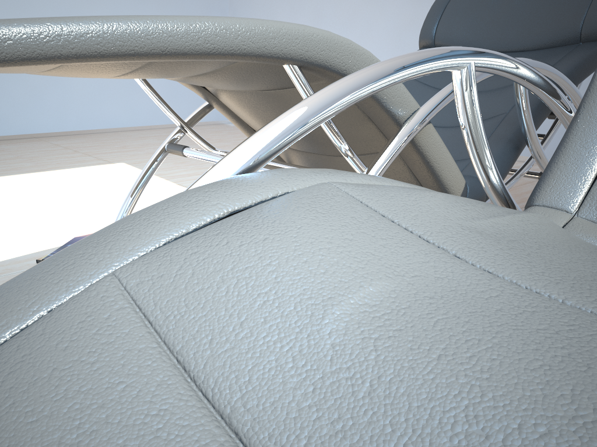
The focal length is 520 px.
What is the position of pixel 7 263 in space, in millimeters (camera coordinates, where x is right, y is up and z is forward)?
(-993, -138, 1764)

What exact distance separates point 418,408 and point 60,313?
206 millimetres

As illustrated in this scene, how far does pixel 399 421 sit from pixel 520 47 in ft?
6.32

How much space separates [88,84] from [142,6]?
1012 mm

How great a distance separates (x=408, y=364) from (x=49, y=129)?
5558 mm

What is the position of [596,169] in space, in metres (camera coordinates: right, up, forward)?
(0.48, 0.09, 0.84)

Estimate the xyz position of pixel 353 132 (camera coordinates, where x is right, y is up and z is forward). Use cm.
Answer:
(12, 21, 117)

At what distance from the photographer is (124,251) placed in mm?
341

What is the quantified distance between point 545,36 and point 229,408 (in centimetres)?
191

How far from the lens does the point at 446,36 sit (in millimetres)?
2043

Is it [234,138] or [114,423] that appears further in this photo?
[234,138]

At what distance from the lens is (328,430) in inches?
8.5

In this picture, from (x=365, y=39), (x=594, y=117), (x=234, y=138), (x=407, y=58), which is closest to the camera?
(x=407, y=58)

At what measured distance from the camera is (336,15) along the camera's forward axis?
4879 mm

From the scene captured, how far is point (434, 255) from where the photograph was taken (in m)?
0.33

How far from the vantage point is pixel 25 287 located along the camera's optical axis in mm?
323

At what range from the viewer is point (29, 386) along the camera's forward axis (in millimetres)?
250

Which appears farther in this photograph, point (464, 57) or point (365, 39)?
point (365, 39)

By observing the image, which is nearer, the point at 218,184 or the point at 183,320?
the point at 183,320

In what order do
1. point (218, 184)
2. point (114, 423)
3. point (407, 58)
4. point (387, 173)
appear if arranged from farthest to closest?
point (387, 173) > point (407, 58) > point (218, 184) > point (114, 423)

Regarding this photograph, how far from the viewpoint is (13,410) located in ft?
0.79

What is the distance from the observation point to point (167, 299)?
0.30 m

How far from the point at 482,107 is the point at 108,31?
50.4 inches
